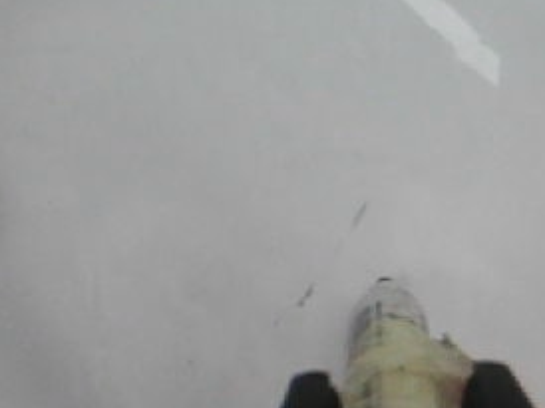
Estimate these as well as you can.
**Question:** what is distance of the spot at pixel (359, 180) to the camera
**Answer:** ~0.216 meters.

**Question:** closest to cam between the spot at pixel (68, 399) and the spot at pixel (384, 200)?
**Answer:** The spot at pixel (384, 200).

**Question:** Say the depth of the spot at pixel (464, 106).
**Answer:** ~0.202 meters.

